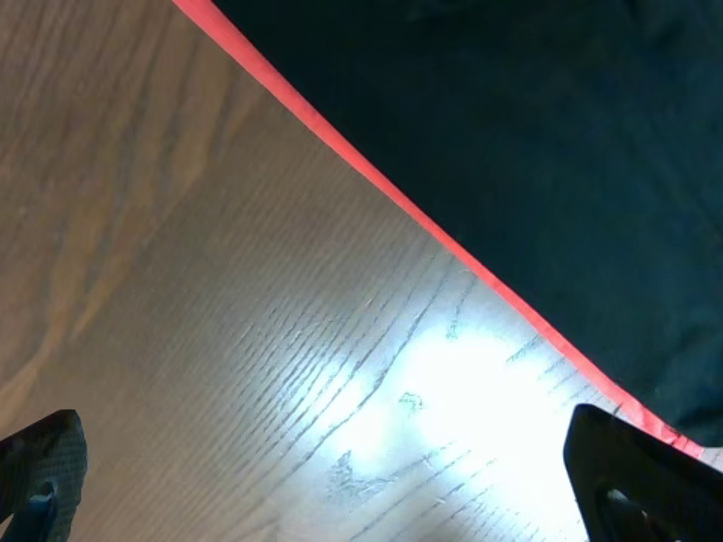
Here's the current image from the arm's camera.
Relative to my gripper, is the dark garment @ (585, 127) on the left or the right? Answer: For alignment with the dark garment @ (585, 127), the direction of travel is right.
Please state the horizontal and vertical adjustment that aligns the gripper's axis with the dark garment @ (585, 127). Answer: To line the gripper up with the dark garment @ (585, 127) in its own frame, it should move 5.5 in to the right and 1.3 in up.
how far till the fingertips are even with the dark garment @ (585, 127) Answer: For the fingertips to be even with the dark garment @ (585, 127), the arm must advance 7.8 in.
